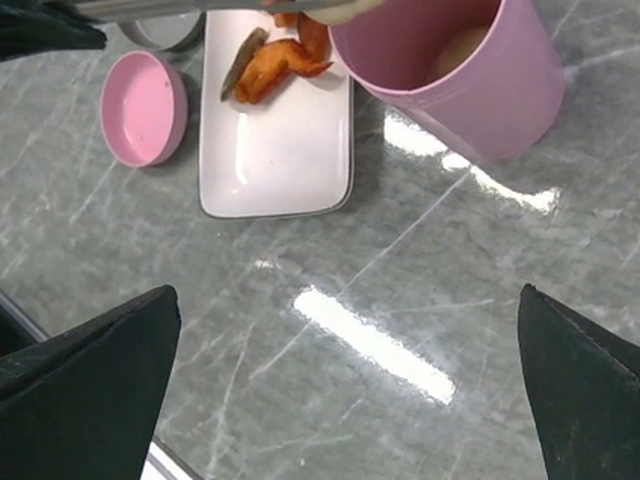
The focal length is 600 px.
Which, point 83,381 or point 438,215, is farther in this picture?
point 438,215

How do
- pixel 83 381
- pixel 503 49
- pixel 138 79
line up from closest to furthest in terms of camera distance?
pixel 83 381 → pixel 503 49 → pixel 138 79

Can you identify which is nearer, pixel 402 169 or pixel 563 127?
pixel 563 127

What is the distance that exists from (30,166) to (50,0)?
458 millimetres

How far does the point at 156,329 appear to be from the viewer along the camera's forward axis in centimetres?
13.7

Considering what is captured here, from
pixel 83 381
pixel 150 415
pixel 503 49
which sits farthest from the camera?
pixel 503 49

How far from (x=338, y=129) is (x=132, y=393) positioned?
15.21 inches

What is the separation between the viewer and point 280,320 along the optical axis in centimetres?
51.4

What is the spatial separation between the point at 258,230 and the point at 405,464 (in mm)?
232

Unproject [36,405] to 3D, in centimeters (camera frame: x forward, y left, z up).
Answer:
(9.1, 4.1, -2.4)

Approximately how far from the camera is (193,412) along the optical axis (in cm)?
55.4

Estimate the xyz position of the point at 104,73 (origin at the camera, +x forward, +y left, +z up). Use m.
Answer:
(0.669, 0.237, 0.184)

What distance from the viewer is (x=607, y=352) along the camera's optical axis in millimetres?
95

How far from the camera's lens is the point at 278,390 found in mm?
508

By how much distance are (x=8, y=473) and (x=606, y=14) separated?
440 mm

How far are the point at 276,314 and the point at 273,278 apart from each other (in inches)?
1.24

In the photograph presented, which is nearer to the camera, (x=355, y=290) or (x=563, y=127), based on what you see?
(x=563, y=127)

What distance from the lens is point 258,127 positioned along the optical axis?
21.04 inches

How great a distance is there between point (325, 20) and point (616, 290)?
0.254 metres

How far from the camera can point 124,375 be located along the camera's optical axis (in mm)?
120

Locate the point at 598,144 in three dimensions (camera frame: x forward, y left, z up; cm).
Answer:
(39.3, -19.2, 6.6)

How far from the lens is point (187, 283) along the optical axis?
0.574 metres

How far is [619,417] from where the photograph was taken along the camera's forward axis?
86mm
